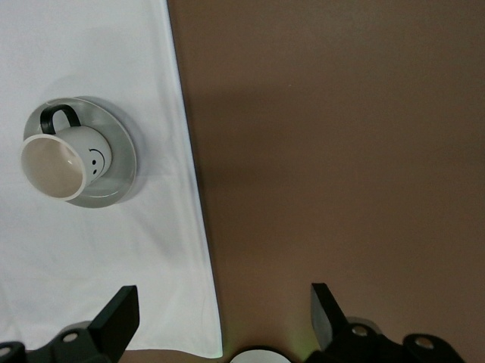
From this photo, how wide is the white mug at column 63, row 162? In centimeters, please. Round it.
11
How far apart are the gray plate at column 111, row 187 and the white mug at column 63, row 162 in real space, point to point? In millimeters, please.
87
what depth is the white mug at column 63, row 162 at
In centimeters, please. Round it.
48
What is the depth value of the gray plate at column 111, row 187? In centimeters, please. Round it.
49
